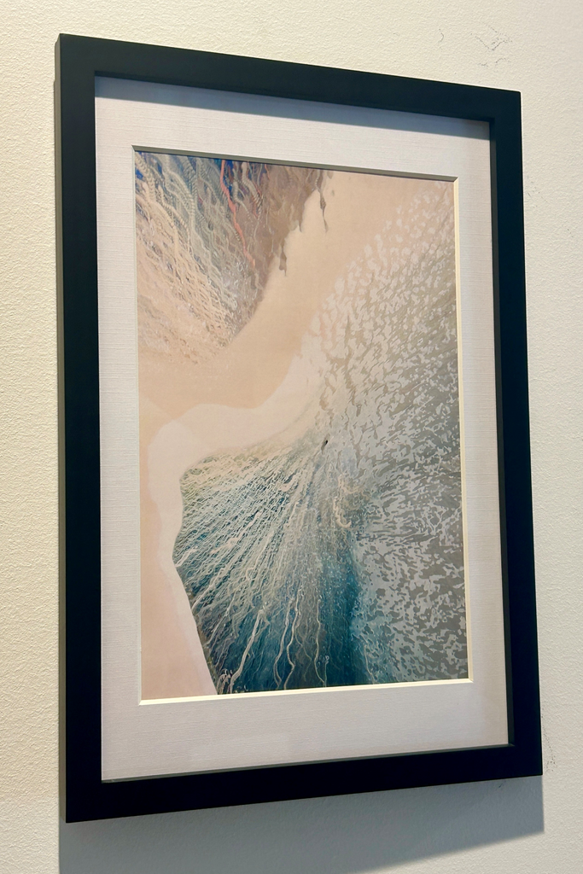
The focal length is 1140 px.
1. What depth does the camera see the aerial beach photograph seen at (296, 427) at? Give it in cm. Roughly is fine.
about 74 centimeters
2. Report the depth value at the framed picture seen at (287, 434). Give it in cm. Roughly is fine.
about 74 centimeters
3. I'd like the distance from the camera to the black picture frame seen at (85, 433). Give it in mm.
about 696 millimeters
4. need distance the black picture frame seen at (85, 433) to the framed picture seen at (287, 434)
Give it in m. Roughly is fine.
about 0.13 meters
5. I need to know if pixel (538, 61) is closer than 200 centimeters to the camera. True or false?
true
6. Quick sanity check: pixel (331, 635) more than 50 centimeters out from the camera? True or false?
true
